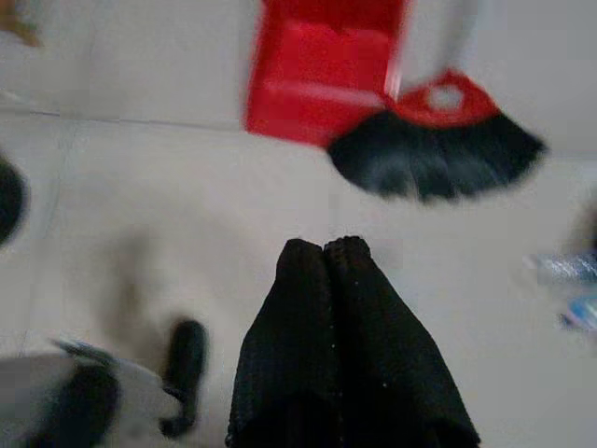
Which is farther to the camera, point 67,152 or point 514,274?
point 67,152

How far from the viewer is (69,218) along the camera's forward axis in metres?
0.694

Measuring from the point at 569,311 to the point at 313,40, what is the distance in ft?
1.945

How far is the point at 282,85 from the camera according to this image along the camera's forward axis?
2.120 ft

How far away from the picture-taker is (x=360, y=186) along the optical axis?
1.997 feet

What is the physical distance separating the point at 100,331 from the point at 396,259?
518mm

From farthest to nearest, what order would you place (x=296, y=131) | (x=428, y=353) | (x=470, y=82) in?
1. (x=296, y=131)
2. (x=470, y=82)
3. (x=428, y=353)

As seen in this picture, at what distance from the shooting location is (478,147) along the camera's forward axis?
560 mm

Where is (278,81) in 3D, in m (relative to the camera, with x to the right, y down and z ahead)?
(-0.035, -0.238, 0.649)

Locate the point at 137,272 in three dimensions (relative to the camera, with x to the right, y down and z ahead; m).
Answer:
(-0.283, 0.093, 0.656)

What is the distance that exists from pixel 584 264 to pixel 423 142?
29.6cm

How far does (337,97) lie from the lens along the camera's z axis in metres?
0.625

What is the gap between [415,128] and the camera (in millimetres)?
565

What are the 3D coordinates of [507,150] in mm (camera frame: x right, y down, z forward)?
(314, -102, 557)

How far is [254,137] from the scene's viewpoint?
2.137ft

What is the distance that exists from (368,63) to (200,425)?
0.653 m

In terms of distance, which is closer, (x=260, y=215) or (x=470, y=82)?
(x=470, y=82)

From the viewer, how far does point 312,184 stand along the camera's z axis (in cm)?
62.7

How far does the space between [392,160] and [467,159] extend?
0.112 metres

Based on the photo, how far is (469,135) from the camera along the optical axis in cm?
55.8

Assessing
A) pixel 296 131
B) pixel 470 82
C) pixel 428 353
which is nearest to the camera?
pixel 428 353

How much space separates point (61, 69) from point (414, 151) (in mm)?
745

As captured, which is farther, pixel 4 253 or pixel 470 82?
pixel 4 253
